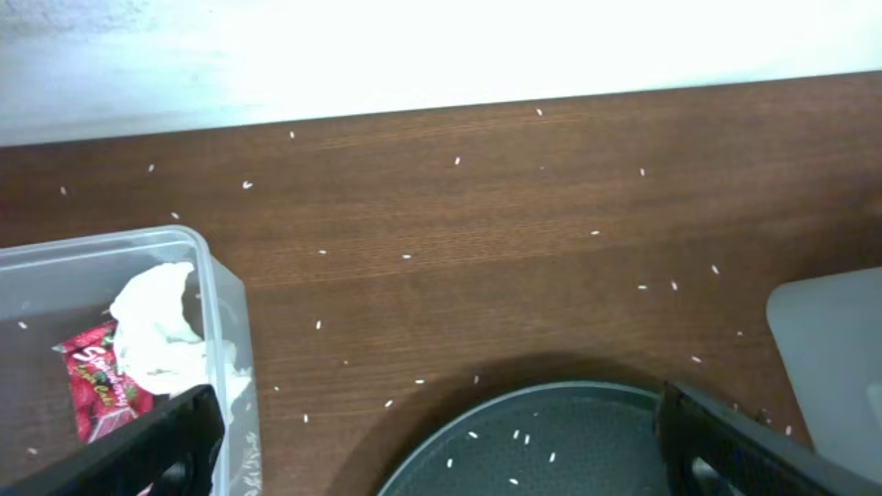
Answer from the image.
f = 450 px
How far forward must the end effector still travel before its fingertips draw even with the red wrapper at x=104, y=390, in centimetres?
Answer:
Along where the gripper points, the separation between its tips and the red wrapper at x=104, y=390 is 16.9 cm.
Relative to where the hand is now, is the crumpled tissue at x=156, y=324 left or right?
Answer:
With respect to the fingers, the crumpled tissue at x=156, y=324 is located on the left.
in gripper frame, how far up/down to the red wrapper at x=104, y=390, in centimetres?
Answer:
The up/down offset of the red wrapper at x=104, y=390 from the tool axis, in the gripper frame, is 15.9 cm down.
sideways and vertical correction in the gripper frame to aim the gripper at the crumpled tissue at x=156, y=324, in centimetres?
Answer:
The alignment correction needed for the crumpled tissue at x=156, y=324 in the gripper's own frame is 19.1 cm to the left and 10.5 cm down.
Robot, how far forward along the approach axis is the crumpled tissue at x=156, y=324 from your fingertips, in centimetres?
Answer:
The approach depth from the fingertips to the crumpled tissue at x=156, y=324 is about 17.4 cm.
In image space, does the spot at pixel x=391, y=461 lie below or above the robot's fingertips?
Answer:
In the shot, the spot at pixel x=391, y=461 is below the robot's fingertips.
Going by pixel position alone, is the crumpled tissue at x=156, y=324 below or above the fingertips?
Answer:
The crumpled tissue at x=156, y=324 appears above the fingertips in the 2D image.
